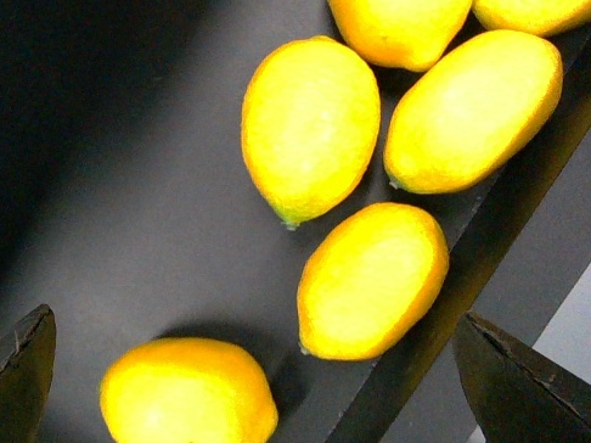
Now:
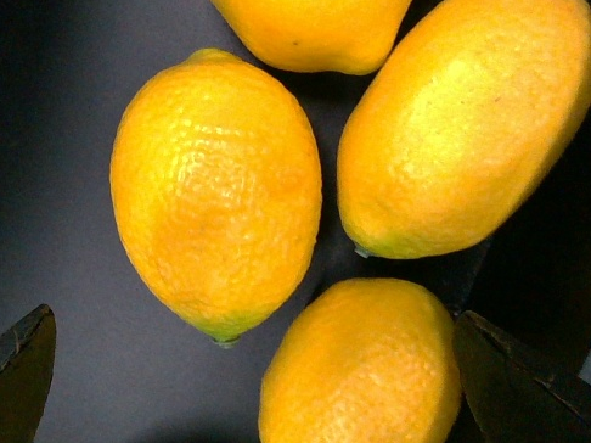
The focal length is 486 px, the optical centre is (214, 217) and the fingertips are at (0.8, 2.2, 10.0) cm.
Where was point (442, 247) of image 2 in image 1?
[447, 182]
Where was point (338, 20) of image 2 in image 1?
[414, 28]
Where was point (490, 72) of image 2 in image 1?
[497, 73]
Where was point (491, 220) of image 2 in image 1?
[482, 166]
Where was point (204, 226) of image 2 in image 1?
[308, 128]
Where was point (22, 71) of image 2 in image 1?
[180, 29]
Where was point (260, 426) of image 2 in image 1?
[301, 287]
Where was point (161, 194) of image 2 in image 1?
[282, 104]
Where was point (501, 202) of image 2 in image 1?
[490, 156]
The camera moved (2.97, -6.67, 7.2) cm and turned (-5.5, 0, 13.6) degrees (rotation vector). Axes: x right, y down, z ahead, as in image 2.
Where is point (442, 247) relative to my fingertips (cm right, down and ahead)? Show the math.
In image 1: (447, 182)
Lens distortion: small
Corrected for the turn = (447, 182) rotated by (5.5, 0, -13.6) degrees = (430, 80)
Shift in y = 80 - 247 = -167 px
Pixels from centre = 80 - 217 = -137 px
Depth = (focal length * move down - pixels from centre * move ahead) / shift = (486 * (-6.67) - (-137) * 7.2) / (-167) = (-3241.62 - (-986.4)) / (-167) = -2255.22 / (-167) = 13.5 cm
Right of the camera = (x - centre x) * depth / focal length = (442 - 214) * 13.5 / 486 = 6.3 cm
Down from the camera = (y - centre y) * depth / focal length = (247 - 217) * 13.5 / 486 = 0.8 cm
From the fingertips = (right, down, depth) - fingertips = (6.3, 0.8, 13.5) - (0.8, 2.2, 10.0) = (5.5, -1.4, 3.5) cm
If I closed now, would that point be between the fingertips? no
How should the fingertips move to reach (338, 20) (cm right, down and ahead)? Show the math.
In image 1: (414, 28)
Lens distortion: small
Corrected for the turn = (414, 28) rotated by (5.5, 0, -13.6) degrees = (366, -72)
Shift in y = -72 - 20 = -92 px
Pixels from centre = -72 - 217 = -289 px
Depth = (focal length * move down - pixels from centre * move ahead) / shift = (486 * (-6.67) - (-289) * 7.2) / (-92) = (-3241.62 - (-2080.8)) / (-92) = -1160.82 / (-92) = 12.6 cm
Right of the camera = (x - centre x) * depth / focal length = (338 - 214) * 12.6 / 486 = 3.2 cm
Down from the camera = (y - centre y) * depth / focal length = (20 - 217) * 12.6 / 486 = -5.1 cm
From the fingertips = (right, down, depth) - fingertips = (3.2, -5.1, 12.6) - (0.8, 2.2, 10.0) = (2.4, -7.3, 2.6) cm
If I closed now, would that point be between the fingertips? no
